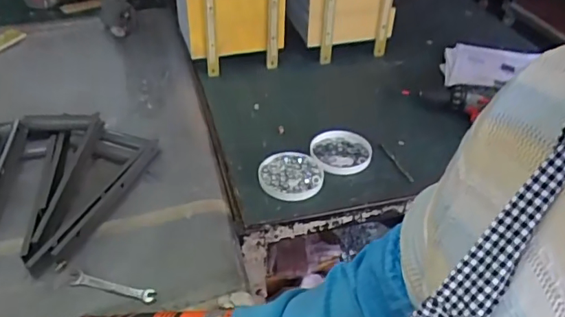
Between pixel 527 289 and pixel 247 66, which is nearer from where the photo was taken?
pixel 527 289

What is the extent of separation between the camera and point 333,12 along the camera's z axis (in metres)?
1.204

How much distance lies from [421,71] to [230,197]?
25.23 inches

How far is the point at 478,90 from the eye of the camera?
3.277ft

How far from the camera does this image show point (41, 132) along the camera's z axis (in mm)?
927

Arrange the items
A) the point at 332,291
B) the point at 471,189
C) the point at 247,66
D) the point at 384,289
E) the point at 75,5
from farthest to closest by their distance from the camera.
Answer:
1. the point at 75,5
2. the point at 247,66
3. the point at 332,291
4. the point at 384,289
5. the point at 471,189

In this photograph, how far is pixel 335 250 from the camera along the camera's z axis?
44.99 inches

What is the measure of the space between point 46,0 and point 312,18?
1.026 metres

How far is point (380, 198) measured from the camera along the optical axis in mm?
805

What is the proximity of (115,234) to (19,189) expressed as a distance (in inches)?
8.76

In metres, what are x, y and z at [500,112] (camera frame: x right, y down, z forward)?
(0.117, -0.025, 0.276)

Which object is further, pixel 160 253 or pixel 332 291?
pixel 160 253

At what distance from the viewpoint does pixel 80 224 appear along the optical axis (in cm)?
73.6

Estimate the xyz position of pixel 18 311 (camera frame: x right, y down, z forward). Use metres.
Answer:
(-0.339, 0.196, 0.660)

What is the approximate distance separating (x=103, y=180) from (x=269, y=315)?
18.46 inches

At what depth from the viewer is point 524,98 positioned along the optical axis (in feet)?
0.888

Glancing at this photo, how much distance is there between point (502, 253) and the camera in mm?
220

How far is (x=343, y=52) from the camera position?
129.4 cm

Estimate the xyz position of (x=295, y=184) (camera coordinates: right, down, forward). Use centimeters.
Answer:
(2.2, 4.2, 83.1)

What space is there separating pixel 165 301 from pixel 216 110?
1.567ft

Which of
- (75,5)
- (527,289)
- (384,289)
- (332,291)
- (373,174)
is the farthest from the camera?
(75,5)

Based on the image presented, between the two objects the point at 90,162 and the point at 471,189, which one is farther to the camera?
the point at 90,162

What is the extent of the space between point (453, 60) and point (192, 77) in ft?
1.966
